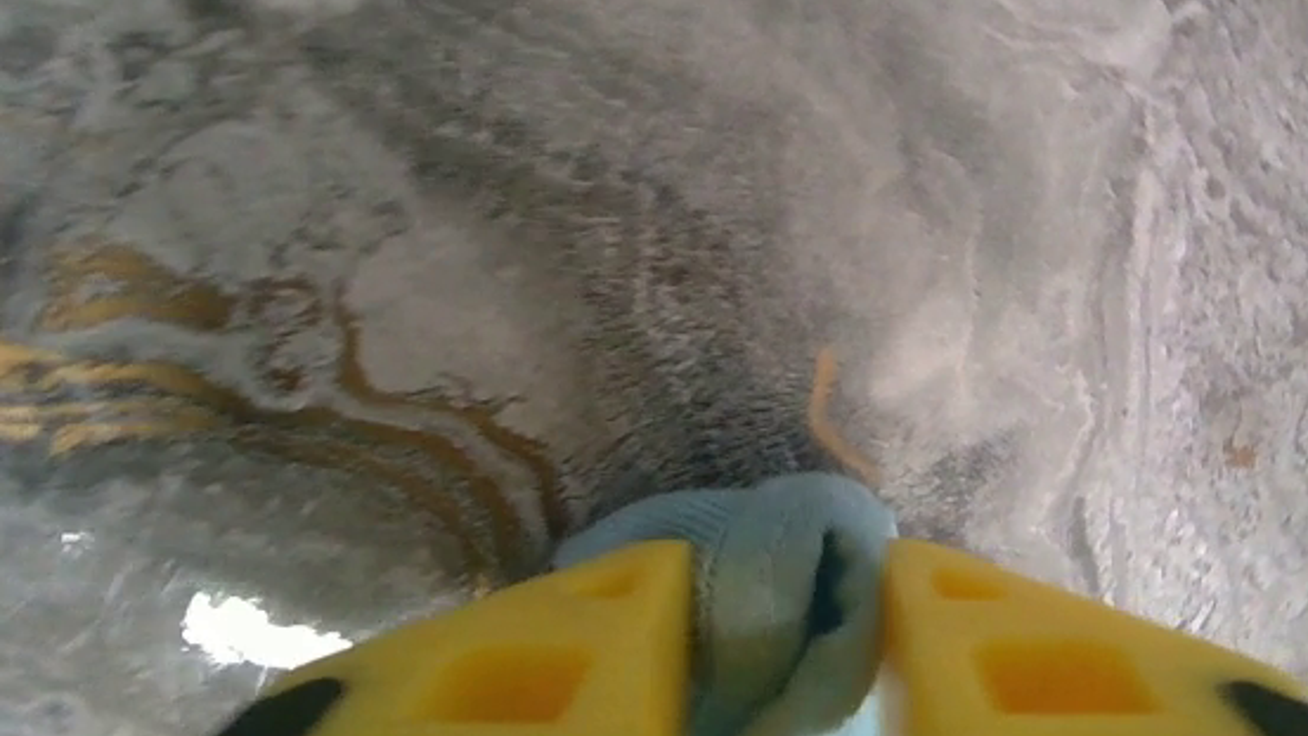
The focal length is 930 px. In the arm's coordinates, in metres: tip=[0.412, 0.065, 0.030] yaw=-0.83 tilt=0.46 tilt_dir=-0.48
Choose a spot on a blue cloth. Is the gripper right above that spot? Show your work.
Blue cloth: pixel (786, 720)
Spot straight below the gripper: (781, 592)
Error right in the image ≈ -0.002 m
Error up in the image ≈ -0.010 m
Image right, in the arm's axes = (cos(yaw), sin(yaw)) = (cos(-0.83), sin(-0.83)) = (0.675, -0.738)
Image up, in the arm's axes = (-sin(yaw), cos(yaw)) = (0.738, 0.675)
Move = error right × image right + error up × image up = -0.002 × (0.675, -0.738) + (-0.010) × (0.738, 0.675) = (-0.009, -0.005) m
New position = tip + move = (0.412, 0.065) + (-0.009, -0.005) = (0.403, 0.060) m
Length of the move = √((-0.009)² + (-0.005)²) = 0.010 m
Lined up (within 0.02 m)? 0.010 < 0.02, so yes
